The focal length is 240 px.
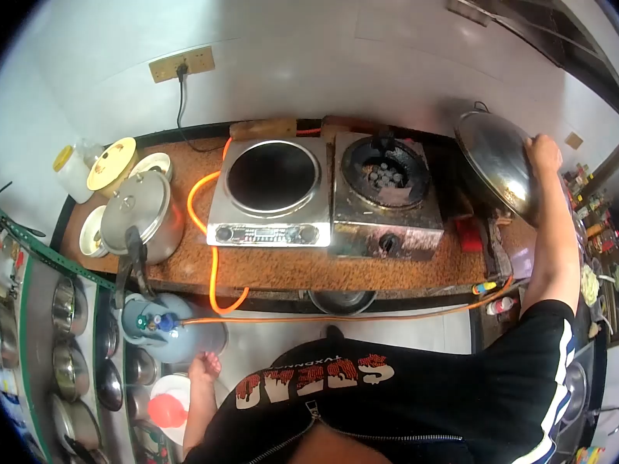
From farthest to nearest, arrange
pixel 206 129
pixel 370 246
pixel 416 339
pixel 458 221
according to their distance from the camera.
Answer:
pixel 416 339 → pixel 206 129 → pixel 458 221 → pixel 370 246

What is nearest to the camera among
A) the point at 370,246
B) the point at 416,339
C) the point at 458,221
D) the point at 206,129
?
the point at 370,246

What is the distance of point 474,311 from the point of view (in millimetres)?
1254

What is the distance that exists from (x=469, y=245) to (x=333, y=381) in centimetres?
68.4

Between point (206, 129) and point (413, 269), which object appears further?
point (206, 129)

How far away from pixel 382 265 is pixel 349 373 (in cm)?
42.7

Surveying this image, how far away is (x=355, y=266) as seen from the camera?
649 millimetres

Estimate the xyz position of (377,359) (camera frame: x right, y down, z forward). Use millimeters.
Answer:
(89, 172, 279)

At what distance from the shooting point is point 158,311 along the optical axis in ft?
2.599

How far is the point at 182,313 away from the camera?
814mm

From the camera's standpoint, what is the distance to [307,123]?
1.615 metres

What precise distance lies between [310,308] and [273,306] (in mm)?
209

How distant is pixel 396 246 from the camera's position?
600 mm

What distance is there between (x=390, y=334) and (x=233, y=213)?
1.148 meters

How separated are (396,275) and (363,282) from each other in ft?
0.329

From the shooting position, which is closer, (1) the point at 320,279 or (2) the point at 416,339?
(1) the point at 320,279

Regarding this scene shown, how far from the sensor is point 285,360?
1.589 ft

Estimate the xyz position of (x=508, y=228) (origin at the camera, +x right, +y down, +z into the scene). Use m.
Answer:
(0.794, -0.016, 0.711)

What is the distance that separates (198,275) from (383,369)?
1.834 ft

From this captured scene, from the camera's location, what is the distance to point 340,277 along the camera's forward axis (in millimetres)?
634

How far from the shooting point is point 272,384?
26.3 centimetres

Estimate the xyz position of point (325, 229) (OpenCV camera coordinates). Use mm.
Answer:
(40, -7, 612)
